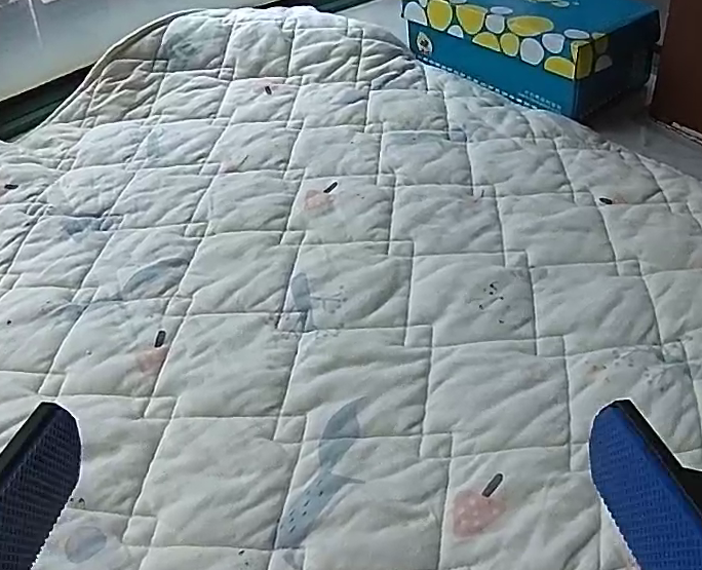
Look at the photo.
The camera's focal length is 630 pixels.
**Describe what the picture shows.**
Two blue gripper fingers are spread apart over a whitish quilted cover printed with faint pink and blue shapes, and a blue box with yellow and white spots sits at the upper right.

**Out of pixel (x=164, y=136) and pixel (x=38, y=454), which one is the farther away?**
pixel (x=164, y=136)

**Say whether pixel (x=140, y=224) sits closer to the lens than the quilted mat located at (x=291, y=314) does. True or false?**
false

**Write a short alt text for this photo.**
A pale quilted mat with faded prints lies in front of an open gripper, with a patterned box at the back.

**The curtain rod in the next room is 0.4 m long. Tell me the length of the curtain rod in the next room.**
The curtain rod in the next room is 0.4 m long.

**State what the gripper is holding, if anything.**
Nothing

